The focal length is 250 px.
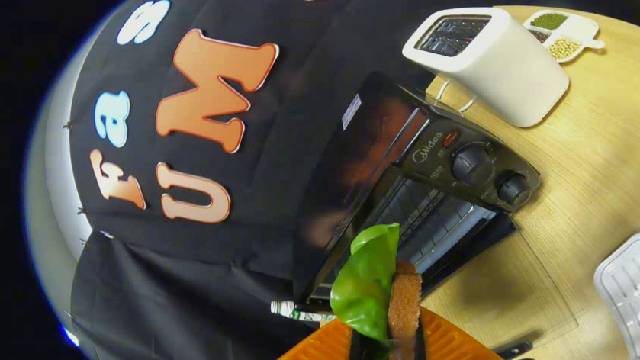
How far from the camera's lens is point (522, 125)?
0.785 ft

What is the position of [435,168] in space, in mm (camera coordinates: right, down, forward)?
(84, -12, 170)

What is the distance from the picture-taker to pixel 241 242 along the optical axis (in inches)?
38.22

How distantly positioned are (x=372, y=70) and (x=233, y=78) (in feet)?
1.14

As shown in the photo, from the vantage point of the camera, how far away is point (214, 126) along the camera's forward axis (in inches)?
25.46

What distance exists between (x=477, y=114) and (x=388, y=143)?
0.29 meters

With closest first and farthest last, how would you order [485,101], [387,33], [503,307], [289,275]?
1. [503,307]
2. [485,101]
3. [387,33]
4. [289,275]

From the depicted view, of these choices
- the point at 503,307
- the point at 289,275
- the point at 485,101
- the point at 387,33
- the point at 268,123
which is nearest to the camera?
the point at 503,307

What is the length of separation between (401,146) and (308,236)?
8.07 inches

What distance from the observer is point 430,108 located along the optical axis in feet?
0.51

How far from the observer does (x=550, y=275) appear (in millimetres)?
155

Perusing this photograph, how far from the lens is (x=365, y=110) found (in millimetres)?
280

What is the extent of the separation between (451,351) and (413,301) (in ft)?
0.12

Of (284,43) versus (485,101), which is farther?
(284,43)

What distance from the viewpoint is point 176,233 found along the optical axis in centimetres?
91.8

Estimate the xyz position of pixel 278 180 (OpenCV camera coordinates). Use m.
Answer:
(-0.132, -0.001, 0.778)

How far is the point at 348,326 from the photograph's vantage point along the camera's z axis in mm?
104

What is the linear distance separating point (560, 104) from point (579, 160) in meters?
0.10

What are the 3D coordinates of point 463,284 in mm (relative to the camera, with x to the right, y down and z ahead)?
(186, 160, 265)

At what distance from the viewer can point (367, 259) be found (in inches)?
4.63

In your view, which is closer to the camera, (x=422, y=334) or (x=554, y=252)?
(x=422, y=334)

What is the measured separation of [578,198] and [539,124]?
0.14 meters

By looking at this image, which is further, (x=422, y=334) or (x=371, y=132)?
(x=371, y=132)
